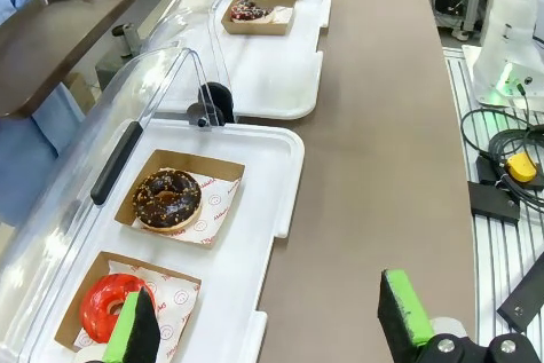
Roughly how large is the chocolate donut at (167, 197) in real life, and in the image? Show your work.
Physical size ≈ 8.9 cm
Edges: (133, 200), (199, 200)
Size in pixels = 199 - 133 = 66 px
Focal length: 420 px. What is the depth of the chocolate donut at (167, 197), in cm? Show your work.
Distance = focal length × physical size / size in pixels = 420 × 8.9 / 66 = 56.6 cm
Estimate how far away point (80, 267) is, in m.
0.511
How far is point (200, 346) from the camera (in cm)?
43.3
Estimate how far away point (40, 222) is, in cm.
35.6
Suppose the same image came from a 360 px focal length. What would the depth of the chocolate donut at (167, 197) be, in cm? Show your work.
Distance = focal length × physical size / size in pixels = 360 × 8.9 / 66 = 48.5 cm
